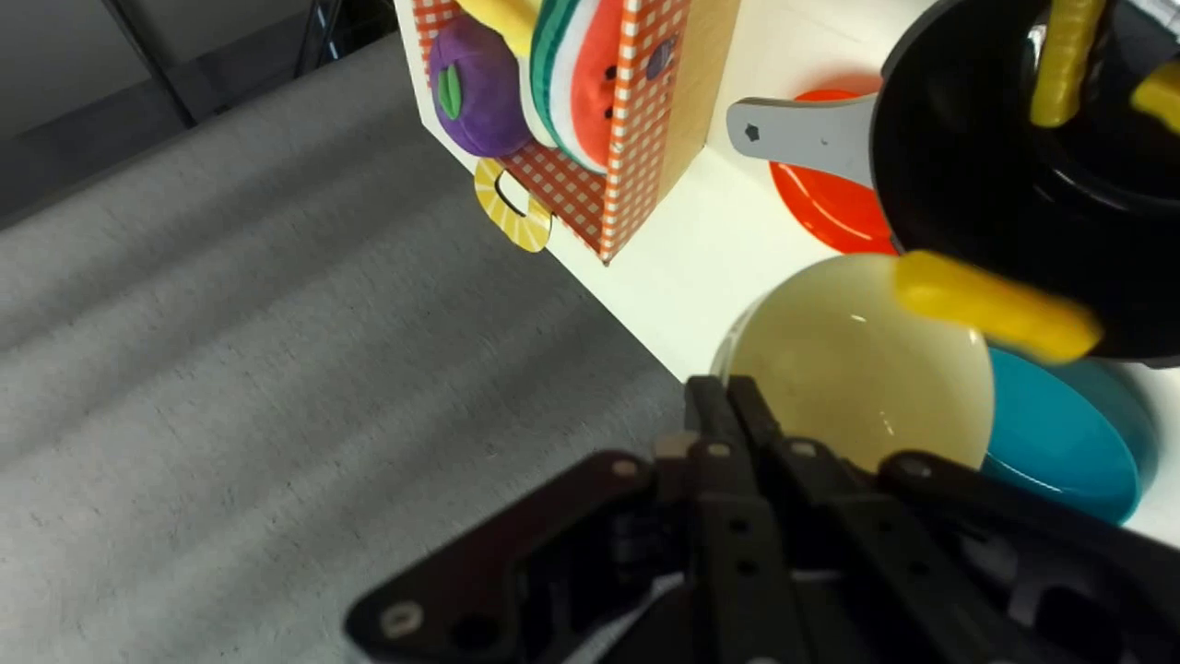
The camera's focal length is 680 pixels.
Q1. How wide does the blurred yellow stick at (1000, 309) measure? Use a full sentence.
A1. To fit around the blurred yellow stick at (1000, 309), the fingers should spread 1.7 cm.

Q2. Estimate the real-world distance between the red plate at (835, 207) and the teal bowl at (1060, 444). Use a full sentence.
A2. The 3D distance between the red plate at (835, 207) and the teal bowl at (1060, 444) comes to 15.9 cm.

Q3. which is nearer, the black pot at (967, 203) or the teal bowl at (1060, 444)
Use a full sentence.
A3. Depth-wise, of the black pot at (967, 203) and the teal bowl at (1060, 444), the nearer is the black pot.

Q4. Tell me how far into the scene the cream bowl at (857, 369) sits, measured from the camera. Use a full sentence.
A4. The distance from the camera to the cream bowl at (857, 369) is 18.7 cm.

